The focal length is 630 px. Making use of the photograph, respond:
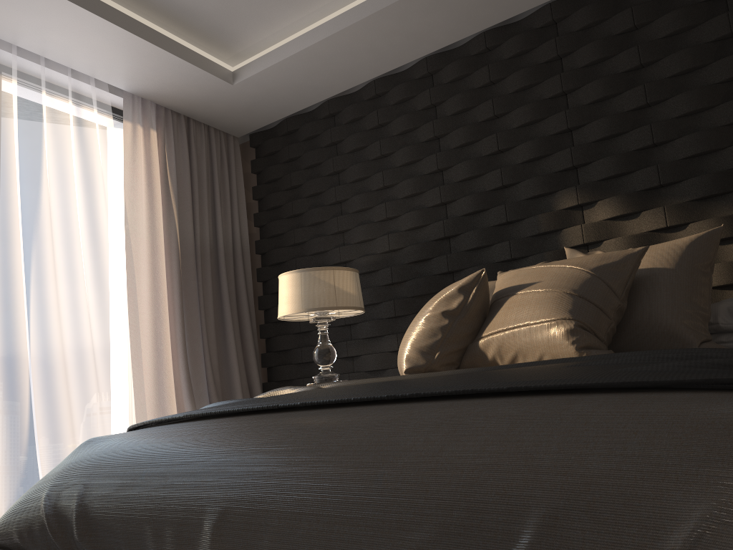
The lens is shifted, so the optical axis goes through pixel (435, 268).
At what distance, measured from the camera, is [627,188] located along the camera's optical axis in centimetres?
302

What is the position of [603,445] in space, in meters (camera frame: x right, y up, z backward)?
(0.23, -0.24, -0.85)

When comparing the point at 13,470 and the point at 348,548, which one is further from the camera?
the point at 13,470

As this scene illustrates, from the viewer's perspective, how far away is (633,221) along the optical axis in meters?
2.98

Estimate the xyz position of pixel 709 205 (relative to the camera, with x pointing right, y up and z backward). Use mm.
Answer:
(1217, 280, -2804)

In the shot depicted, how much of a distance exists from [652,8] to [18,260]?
328cm

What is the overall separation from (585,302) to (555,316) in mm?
118

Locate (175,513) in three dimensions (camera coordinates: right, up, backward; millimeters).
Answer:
(-502, -472, -1214)

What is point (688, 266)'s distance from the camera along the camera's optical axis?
2.24 meters

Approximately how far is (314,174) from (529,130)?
5.22 ft

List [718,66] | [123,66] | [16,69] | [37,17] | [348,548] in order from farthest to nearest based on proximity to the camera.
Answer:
1. [123,66]
2. [16,69]
3. [37,17]
4. [718,66]
5. [348,548]

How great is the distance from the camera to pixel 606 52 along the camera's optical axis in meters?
3.10

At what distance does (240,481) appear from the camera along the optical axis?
116 centimetres

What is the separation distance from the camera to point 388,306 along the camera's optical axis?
3751 mm

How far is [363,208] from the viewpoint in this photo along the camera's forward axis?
3.92m

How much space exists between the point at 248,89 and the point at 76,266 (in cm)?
145

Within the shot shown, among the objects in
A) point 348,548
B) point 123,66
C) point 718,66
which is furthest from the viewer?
point 123,66

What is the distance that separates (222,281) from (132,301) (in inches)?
26.3

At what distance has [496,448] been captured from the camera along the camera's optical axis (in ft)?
3.04

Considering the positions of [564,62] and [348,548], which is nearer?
[348,548]

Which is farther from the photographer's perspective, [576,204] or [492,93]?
[492,93]

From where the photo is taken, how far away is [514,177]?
334 centimetres

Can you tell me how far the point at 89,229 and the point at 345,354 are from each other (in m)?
1.61
